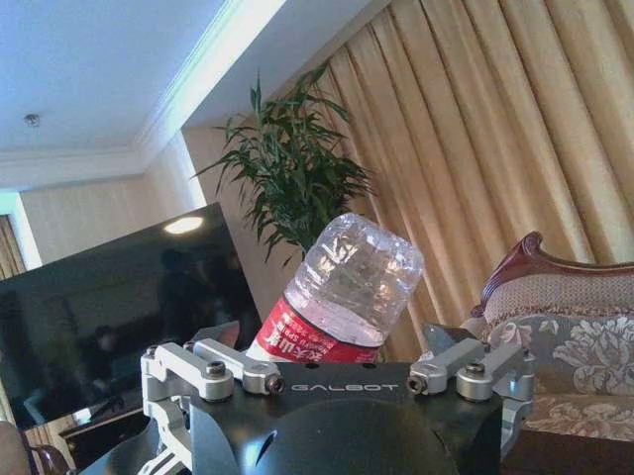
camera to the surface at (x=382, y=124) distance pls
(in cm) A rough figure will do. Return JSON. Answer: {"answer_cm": 247}
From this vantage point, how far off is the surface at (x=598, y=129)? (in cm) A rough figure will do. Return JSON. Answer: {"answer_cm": 171}
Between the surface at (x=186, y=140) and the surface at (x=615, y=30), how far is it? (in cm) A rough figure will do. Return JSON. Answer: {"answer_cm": 243}
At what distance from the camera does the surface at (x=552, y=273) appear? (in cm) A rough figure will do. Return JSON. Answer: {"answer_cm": 148}
